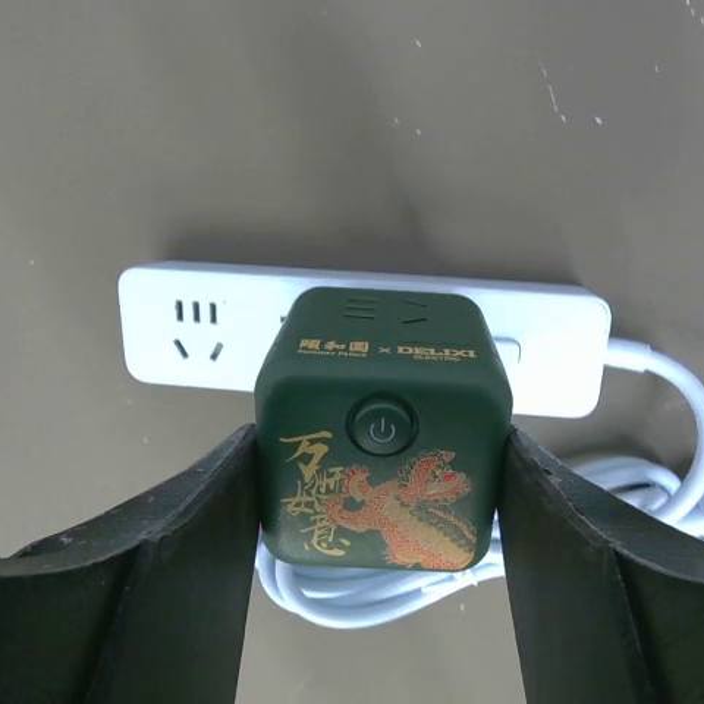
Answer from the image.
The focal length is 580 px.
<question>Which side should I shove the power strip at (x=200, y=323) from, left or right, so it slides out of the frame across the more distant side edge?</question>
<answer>left</answer>
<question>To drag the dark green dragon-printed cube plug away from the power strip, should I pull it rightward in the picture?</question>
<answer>yes</answer>
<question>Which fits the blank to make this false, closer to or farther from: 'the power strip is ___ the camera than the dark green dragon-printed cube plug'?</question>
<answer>closer to</answer>
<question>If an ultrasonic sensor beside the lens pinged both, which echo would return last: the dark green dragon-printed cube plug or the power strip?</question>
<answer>the power strip</answer>
